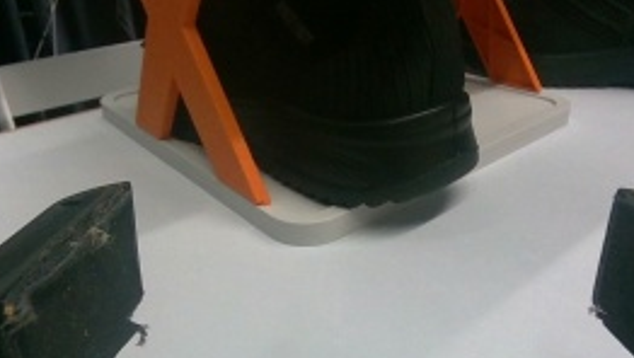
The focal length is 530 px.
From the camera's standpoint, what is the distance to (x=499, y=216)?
252mm

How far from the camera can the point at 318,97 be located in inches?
9.45

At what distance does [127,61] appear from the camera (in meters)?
1.768

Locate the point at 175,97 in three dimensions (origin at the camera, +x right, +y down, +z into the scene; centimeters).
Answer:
(-7.7, -4.4, 28.7)

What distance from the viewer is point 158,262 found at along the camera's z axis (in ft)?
0.756

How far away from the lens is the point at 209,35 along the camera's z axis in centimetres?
30.2

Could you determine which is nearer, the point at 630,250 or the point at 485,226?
the point at 630,250

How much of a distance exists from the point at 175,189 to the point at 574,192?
21.3cm

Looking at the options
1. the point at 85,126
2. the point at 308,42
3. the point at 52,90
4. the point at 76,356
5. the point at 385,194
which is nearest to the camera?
the point at 76,356

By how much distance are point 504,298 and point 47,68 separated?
170.7 centimetres

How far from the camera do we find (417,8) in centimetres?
21.7

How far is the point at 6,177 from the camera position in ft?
1.031

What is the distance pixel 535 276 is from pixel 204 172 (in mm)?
171

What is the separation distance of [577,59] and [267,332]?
0.352m

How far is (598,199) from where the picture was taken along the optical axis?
264mm

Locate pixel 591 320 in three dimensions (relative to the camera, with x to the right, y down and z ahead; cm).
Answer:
(9.9, 5.1, 18.6)

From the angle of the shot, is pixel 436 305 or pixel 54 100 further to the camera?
pixel 54 100

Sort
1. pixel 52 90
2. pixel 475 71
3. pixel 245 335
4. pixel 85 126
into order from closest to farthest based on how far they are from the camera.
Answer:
pixel 245 335
pixel 85 126
pixel 475 71
pixel 52 90

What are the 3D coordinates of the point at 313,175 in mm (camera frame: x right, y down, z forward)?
(-2, -2, 246)

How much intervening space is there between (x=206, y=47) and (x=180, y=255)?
13.0 centimetres

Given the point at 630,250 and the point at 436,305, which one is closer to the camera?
the point at 630,250

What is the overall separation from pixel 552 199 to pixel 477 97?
12.9cm

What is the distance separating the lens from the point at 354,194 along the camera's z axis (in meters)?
0.236
